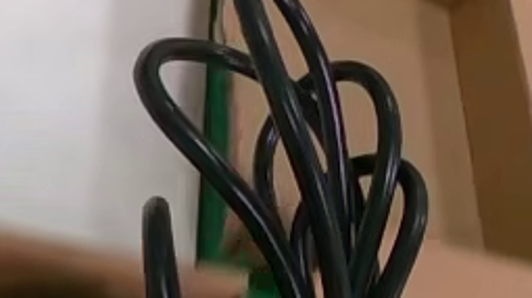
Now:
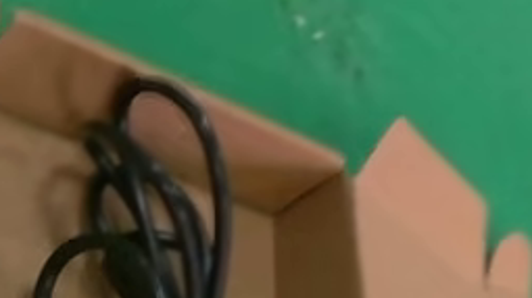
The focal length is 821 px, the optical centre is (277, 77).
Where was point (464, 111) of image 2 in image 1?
out of view
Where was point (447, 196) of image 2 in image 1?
out of view
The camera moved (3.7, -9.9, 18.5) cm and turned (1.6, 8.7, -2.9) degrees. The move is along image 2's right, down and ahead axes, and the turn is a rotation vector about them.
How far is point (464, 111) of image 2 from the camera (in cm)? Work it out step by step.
In image 1: out of view, so can't triangulate
Estimated depth ≈ 61.5 cm
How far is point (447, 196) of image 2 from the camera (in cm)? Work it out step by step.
In image 1: out of view, so can't triangulate
Estimated depth ≈ 47.2 cm
